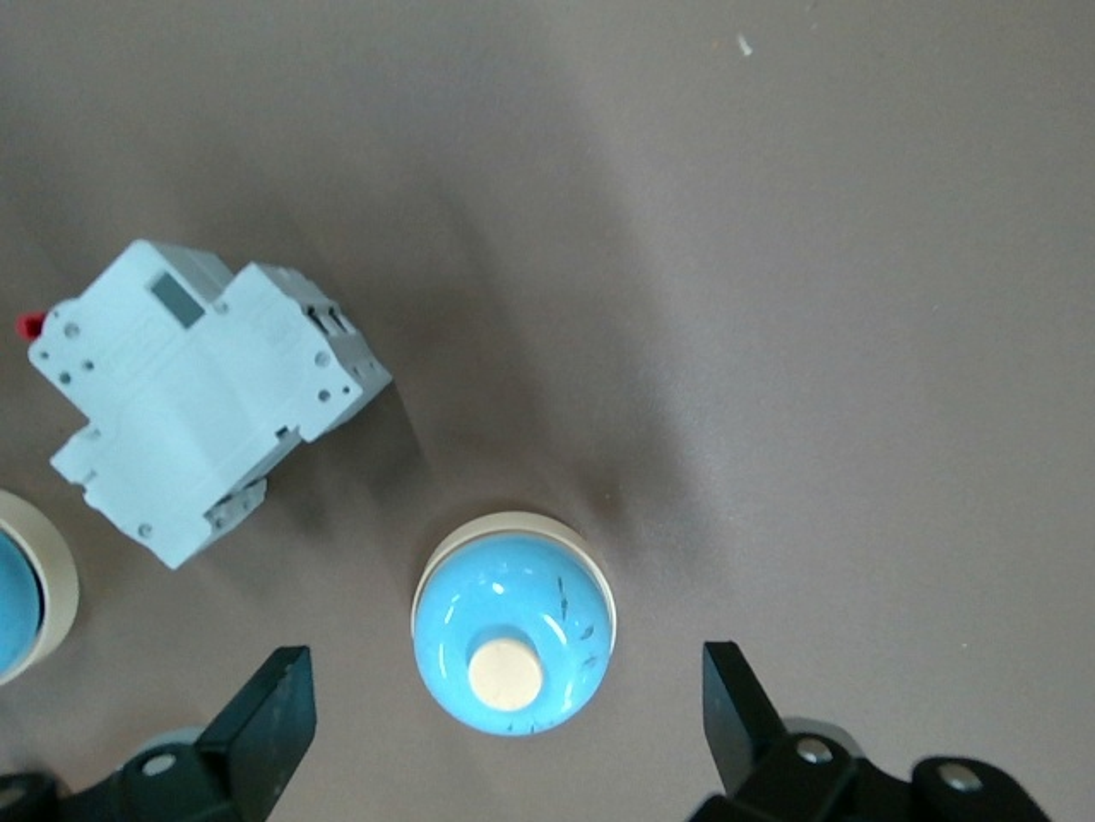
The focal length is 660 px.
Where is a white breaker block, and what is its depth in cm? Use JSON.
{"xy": [199, 369], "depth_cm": 16.8}
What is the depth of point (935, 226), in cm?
19.8
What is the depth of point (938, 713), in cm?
22.1
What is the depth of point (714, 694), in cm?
13.7
